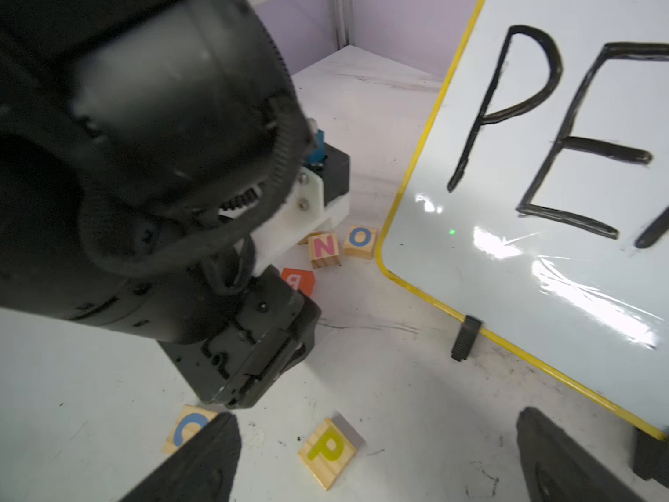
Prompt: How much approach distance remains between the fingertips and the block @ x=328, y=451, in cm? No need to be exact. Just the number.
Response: 6

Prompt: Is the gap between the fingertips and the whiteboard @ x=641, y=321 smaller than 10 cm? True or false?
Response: False.

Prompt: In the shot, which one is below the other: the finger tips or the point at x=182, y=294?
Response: The finger tips.

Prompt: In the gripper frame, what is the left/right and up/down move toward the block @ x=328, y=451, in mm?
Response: left: 33, down: 115

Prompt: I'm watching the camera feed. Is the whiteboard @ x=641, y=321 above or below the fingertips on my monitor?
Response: Above.

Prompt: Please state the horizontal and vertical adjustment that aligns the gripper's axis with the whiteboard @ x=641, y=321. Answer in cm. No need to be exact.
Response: right: 18, down: 4

